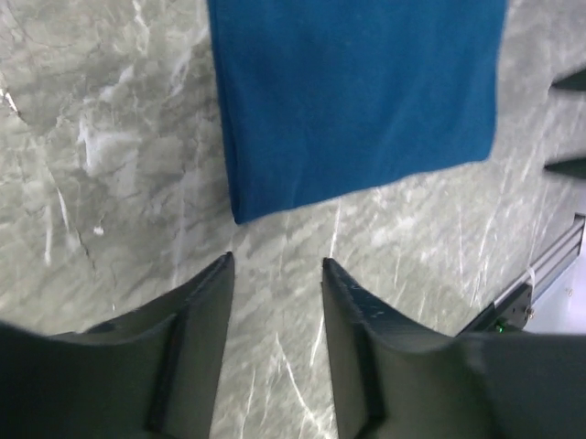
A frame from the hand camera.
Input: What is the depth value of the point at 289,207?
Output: About 19.7cm
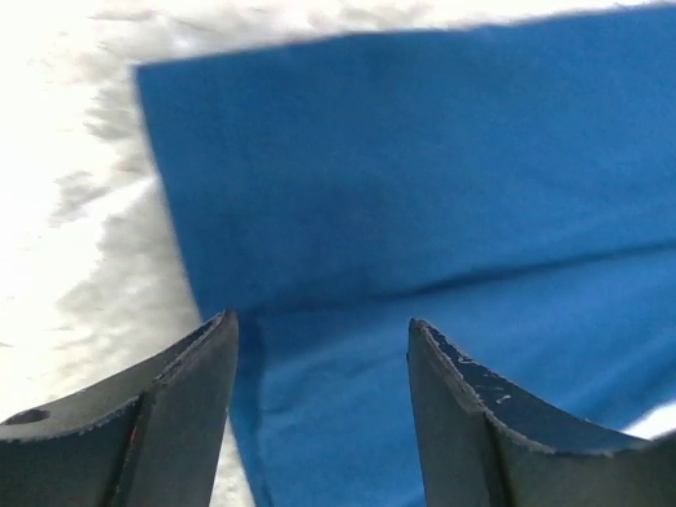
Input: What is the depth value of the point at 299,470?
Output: About 21.0cm
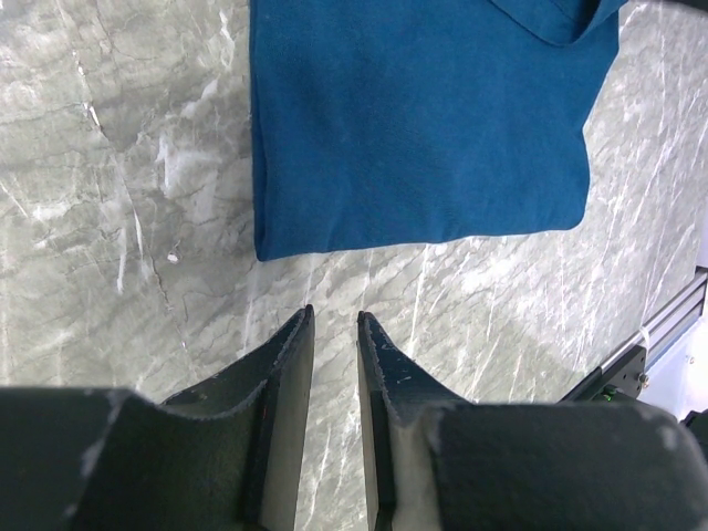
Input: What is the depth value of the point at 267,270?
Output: About 19.5cm
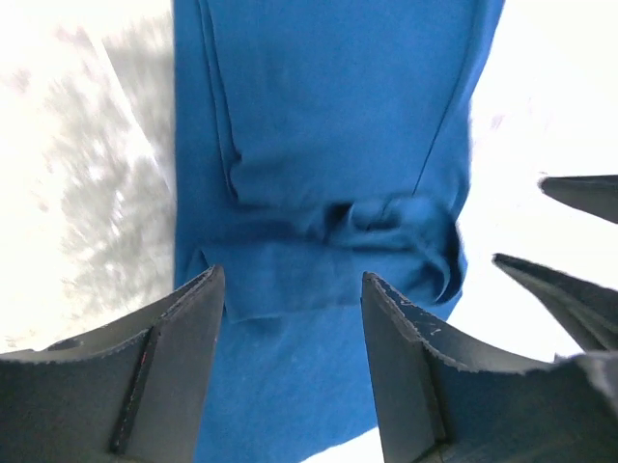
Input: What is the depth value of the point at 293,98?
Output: About 20.5cm
